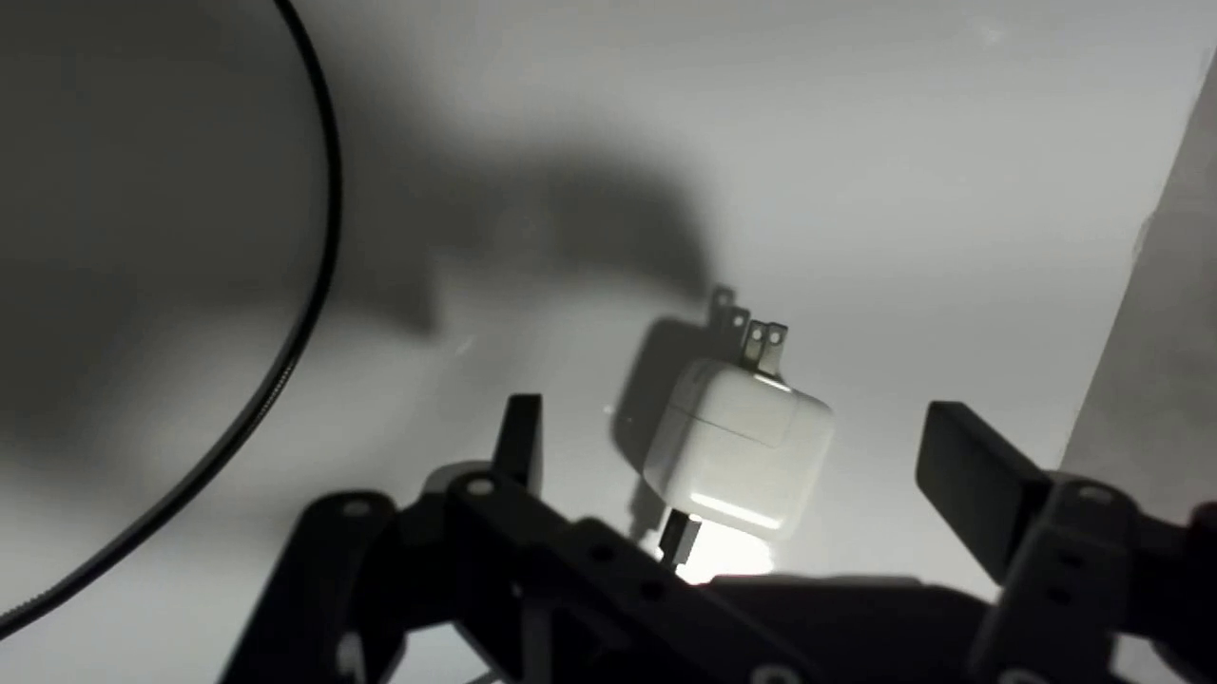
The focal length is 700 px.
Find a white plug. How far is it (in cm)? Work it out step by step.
Location: (737, 452)
Opposite edges: (711, 520), (775, 351)
Size in pixels = √((775 - 711)² + (520 - 351)²) = 181 px
Physical size ≈ 5.6 cm
Depth = focal length · physical size / size in pixels = 700 · 5.6 / 181 = 21.7 cm
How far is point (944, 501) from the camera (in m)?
0.150
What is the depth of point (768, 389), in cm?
20.0
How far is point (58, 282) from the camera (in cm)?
18.5
